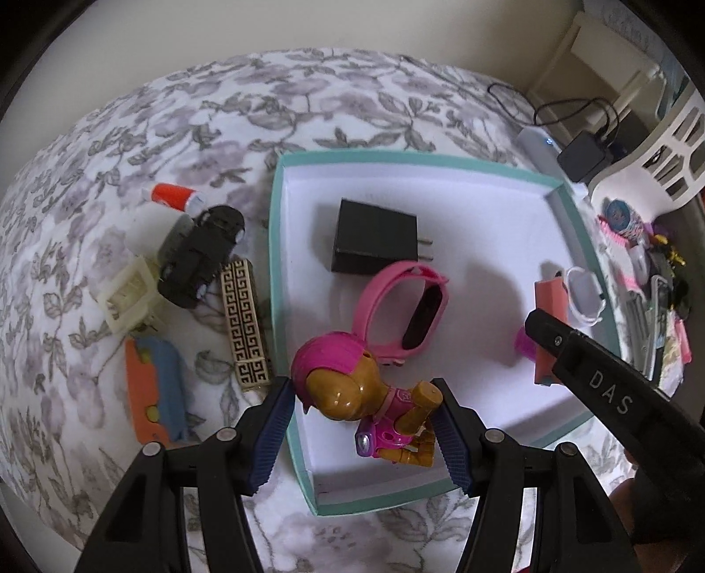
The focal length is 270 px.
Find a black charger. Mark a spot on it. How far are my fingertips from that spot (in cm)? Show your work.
Where the fingertips would meet: pixel (356, 380), depth ~ 13.1 cm
Black charger: pixel (375, 243), depth ~ 15.5 cm
Forward = object depth - fingertip depth = 15.5 - 13.1 = 2.4 cm
Right of the fingertips ~ 1.1 cm
Down from the fingertips ~ -7.4 cm
Distance = sqrt(forward**2 + right**2 + down**2) = sqrt(2.4**2 + 1.1**2 + (-7.4)**2) = 7.9 cm
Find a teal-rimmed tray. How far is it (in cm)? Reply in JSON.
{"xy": [276, 265], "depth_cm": 15.0}
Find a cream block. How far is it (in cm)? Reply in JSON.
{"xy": [128, 295], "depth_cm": 13.3}
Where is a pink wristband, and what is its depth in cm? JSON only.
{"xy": [401, 309], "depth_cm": 17.6}
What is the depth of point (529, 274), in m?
0.20
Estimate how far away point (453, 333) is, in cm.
17.7
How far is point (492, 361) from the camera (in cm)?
17.5
